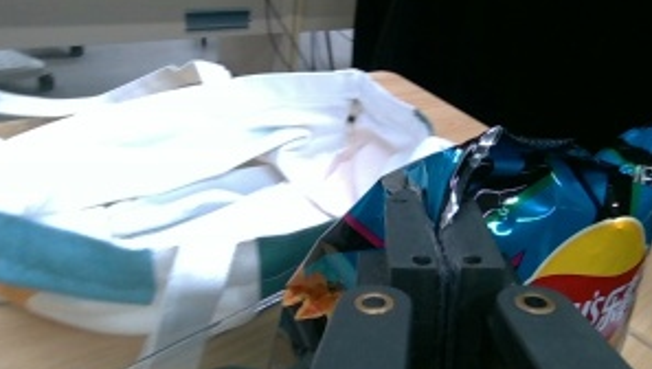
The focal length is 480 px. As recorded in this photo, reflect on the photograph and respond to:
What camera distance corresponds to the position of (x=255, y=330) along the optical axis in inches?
12.14

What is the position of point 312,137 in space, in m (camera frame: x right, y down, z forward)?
(-0.011, -0.043, 0.439)

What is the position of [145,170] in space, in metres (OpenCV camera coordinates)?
(-0.142, -0.011, 0.396)

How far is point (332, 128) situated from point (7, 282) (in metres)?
0.276

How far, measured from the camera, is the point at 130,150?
15.74 inches

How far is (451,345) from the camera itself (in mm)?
82

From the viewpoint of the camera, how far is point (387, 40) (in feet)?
5.124

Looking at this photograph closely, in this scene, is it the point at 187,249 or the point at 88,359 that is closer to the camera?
the point at 187,249

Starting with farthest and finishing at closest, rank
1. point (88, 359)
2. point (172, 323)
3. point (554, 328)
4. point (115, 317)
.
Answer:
point (88, 359), point (115, 317), point (172, 323), point (554, 328)

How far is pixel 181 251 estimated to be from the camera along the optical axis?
0.706 ft

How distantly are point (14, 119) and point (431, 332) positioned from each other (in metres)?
0.541

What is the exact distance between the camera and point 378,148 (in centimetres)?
40.6

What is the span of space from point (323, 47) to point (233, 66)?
0.407 metres

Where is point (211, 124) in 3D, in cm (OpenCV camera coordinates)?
(-9.7, -5.2, 42.5)

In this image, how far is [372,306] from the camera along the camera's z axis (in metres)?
0.072

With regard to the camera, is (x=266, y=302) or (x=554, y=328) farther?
(x=266, y=302)

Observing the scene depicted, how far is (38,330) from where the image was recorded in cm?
30.4

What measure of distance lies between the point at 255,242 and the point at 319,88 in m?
0.231

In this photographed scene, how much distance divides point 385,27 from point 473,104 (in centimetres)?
38.2

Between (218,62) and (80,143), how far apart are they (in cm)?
189.4

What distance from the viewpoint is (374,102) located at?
403 mm

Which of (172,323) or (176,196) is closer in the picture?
(172,323)

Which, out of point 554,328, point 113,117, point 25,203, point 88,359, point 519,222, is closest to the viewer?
point 554,328
